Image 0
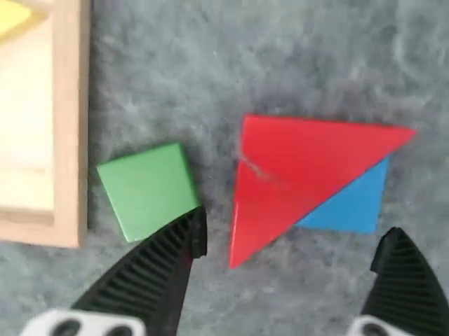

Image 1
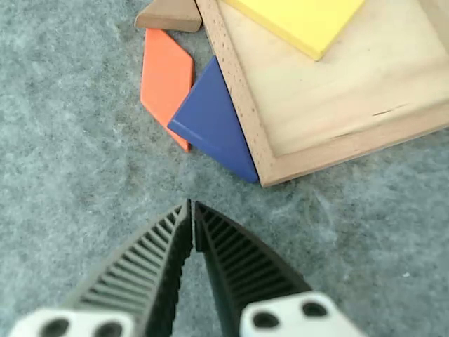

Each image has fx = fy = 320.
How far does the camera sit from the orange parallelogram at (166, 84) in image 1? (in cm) roughly 14.8 centimeters
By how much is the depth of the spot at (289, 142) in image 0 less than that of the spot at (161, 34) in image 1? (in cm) 2.8 centimeters
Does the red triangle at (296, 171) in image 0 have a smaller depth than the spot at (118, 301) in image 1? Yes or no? no
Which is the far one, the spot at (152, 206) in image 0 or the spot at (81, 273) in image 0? the spot at (81, 273) in image 0
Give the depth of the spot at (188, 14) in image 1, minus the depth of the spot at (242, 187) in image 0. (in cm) 2.0 centimeters
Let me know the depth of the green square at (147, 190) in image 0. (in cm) roughly 13.4 centimeters
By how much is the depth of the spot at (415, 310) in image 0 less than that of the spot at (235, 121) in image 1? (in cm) 5.6 centimeters
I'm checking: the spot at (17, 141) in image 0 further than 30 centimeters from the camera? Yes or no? no
